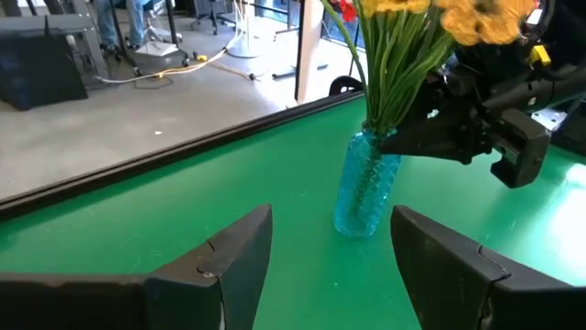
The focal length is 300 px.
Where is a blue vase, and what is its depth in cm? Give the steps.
Position in the image: (371, 168)
Edges: (340, 178), (390, 188)
Apparent span = sqrt((390 - 340)^2 + (188 - 178)^2) = 51 px
Physical span ≈ 5.1 cm
Distance = focal length * physical span / apparent span = 300 * 5.1 / 51 = 30.0 cm
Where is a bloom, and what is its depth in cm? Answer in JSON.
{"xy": [474, 14], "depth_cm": 18.1}
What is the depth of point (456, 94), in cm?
26.4
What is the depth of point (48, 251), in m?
0.298
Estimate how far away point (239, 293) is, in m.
0.075
